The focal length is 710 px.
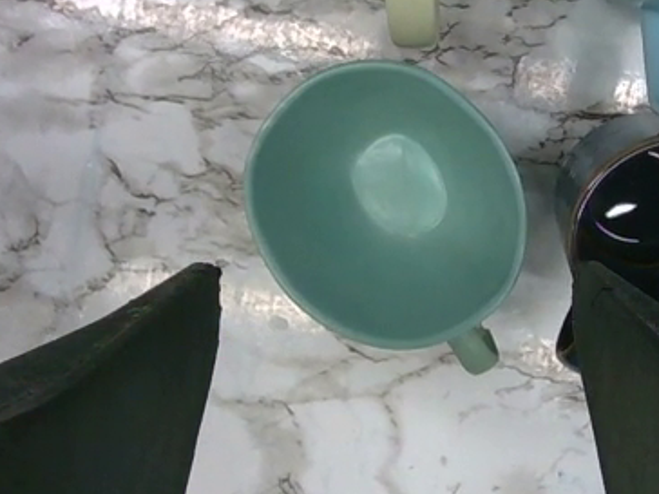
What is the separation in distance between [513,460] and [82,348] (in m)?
0.24

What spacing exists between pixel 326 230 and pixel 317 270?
22 mm

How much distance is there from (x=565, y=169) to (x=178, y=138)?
0.508ft

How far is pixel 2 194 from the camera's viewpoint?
314mm

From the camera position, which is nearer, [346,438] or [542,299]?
[542,299]

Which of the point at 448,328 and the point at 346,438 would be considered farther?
the point at 346,438

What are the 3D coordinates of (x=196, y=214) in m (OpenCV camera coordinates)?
(-0.054, -0.014, 0.302)

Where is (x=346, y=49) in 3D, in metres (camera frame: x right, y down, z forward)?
(0.007, -0.078, 0.278)

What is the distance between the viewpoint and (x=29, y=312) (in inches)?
12.68

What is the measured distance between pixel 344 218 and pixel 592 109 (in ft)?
0.35

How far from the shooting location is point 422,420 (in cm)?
30.3

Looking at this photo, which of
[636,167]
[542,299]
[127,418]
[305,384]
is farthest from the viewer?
[305,384]

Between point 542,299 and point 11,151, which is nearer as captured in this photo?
point 542,299

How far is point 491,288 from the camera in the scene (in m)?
0.23

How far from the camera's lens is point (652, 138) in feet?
0.62

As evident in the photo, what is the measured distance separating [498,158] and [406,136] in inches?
2.43

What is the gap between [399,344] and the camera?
234mm

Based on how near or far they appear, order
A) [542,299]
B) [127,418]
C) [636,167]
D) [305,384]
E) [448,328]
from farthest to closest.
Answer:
[305,384] > [542,299] > [636,167] > [448,328] > [127,418]

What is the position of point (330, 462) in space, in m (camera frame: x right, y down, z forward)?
(0.001, 0.091, 0.314)

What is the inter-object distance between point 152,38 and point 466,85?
127 millimetres

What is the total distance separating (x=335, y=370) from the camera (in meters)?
0.30

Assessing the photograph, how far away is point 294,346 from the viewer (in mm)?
306

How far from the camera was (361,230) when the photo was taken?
28.2cm
